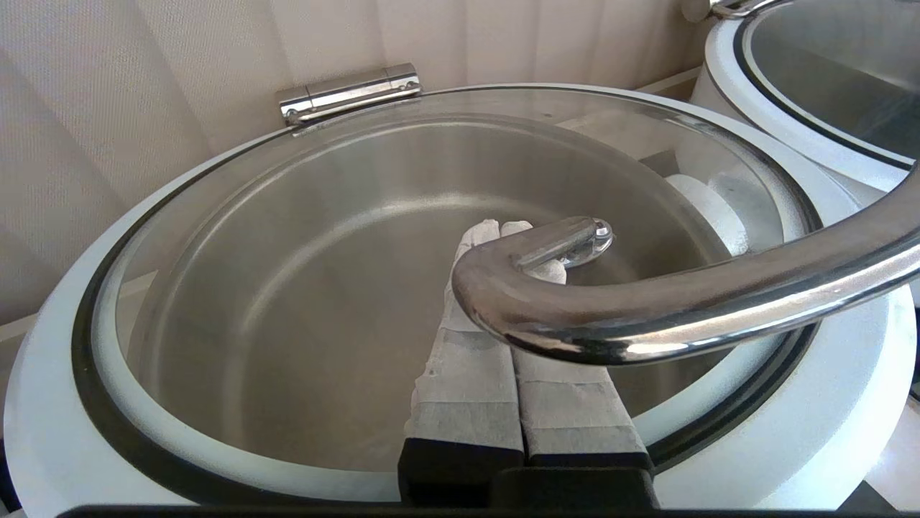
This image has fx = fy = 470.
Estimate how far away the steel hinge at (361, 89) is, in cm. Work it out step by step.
True span ~ 11.3 cm
Edges: (280, 110), (417, 75)
Span in the image = sqrt((417 - 280)**2 + (110 - 75)**2) = 141 px
Depth = focal length * true span / span in the image = 470 * 11.3 / 141 = 37.7 cm
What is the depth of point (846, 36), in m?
0.464
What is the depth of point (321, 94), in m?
0.367
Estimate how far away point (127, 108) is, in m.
0.328
